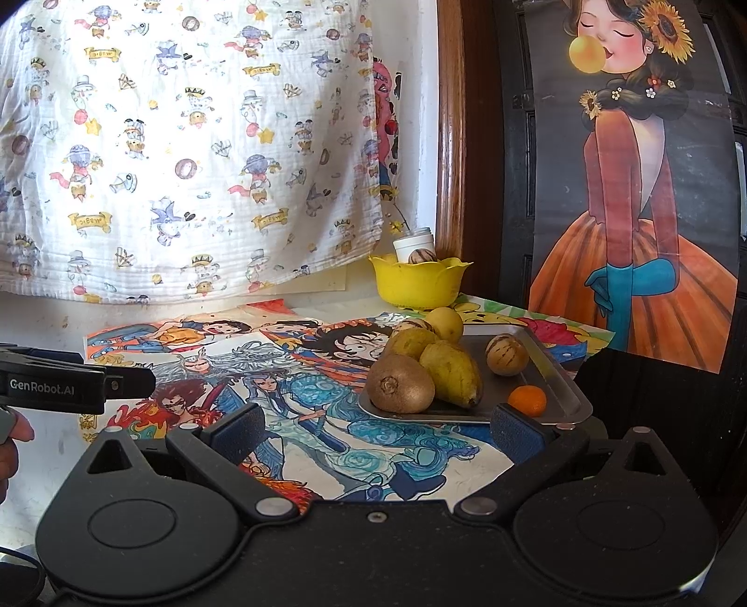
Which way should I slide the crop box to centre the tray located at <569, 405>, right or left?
Right
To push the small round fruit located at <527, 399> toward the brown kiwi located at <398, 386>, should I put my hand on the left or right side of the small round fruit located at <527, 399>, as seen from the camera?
Right
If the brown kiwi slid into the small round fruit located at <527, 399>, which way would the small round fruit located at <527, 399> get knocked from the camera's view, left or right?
Right
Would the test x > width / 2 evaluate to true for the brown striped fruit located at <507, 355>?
Yes
